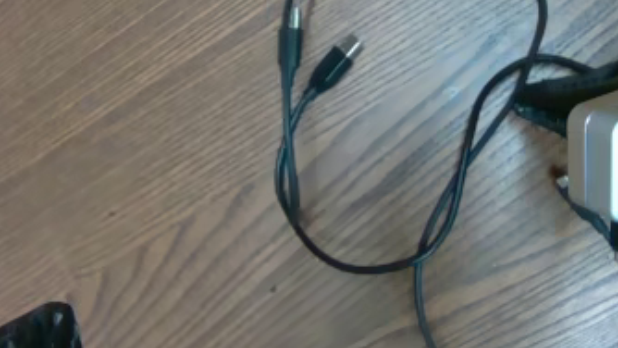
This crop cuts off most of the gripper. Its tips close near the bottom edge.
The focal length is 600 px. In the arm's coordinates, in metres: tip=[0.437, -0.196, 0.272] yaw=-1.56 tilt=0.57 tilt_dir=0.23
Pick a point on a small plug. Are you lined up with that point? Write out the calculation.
Small plug: at (333, 63)
Spot straight below the gripper: (439, 225)
Gap right in the picture ≈ -0.065 m
Gap up in the picture ≈ 0.099 m
Picture right, in the arm's axes = (cos(yaw), sin(yaw)) = (cos(-1.56), sin(-1.56)) = (0.011, -1.000)
Picture up, in the arm's axes = (-sin(yaw), cos(yaw)) = (1.000, 0.011)
Move = gap right × picture right + gap up × picture up = -0.065 × (0.011, -1.000) + 0.099 × (1.000, 0.011) = (0.098, 0.066) m
New position = tip + move = (0.437, -0.196) + (0.098, 0.066) = (0.535, -0.130) m
Length of the move = √(0.098² + 0.066²) = 0.118 m
Lined up (within 0.02 m)? 0.118 ≥ 0.02, so no
